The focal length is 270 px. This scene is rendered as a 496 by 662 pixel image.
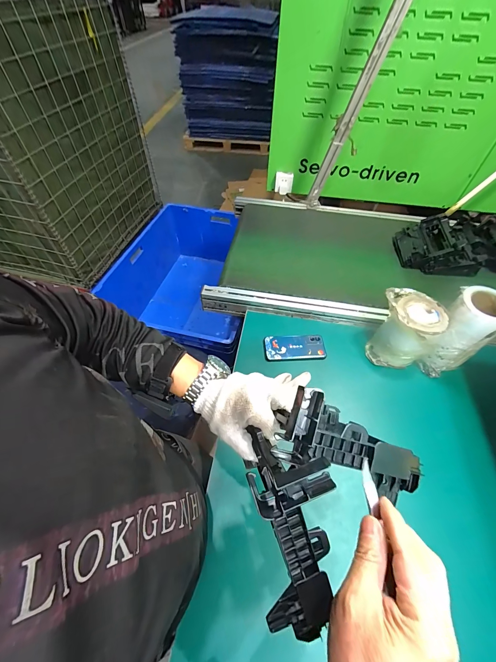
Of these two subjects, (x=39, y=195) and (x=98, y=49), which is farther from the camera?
(x=98, y=49)

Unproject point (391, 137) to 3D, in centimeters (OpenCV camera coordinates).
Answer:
(64.8, -87.2, 122.1)

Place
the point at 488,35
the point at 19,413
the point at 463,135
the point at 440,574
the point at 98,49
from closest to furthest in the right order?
the point at 19,413
the point at 440,574
the point at 488,35
the point at 463,135
the point at 98,49

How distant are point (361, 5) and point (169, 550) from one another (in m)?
1.69

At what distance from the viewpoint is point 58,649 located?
5.35 inches

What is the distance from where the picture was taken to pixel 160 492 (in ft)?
0.88

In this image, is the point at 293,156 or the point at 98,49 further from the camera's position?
the point at 98,49

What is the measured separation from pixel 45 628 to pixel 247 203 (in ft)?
4.00

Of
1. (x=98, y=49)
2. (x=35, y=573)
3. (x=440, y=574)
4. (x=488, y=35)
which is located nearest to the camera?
(x=35, y=573)

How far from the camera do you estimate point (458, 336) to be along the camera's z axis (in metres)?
0.62

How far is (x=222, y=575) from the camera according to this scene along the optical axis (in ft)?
1.53

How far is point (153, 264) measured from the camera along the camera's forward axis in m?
1.40

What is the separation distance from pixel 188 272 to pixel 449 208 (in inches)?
54.31

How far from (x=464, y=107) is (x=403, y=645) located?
1.67 m

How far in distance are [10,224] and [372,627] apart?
6.668 feet

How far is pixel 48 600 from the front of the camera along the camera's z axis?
0.14m

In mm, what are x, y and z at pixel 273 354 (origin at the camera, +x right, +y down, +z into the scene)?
(68, 63, 723)

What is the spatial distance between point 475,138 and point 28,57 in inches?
75.75

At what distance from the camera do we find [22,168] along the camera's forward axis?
124.2cm

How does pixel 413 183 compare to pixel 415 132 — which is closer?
pixel 415 132

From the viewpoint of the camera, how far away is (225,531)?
50.4cm

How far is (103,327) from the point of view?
1.135ft

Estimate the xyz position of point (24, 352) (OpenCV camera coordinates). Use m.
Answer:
(-0.152, 0.015, 0.184)
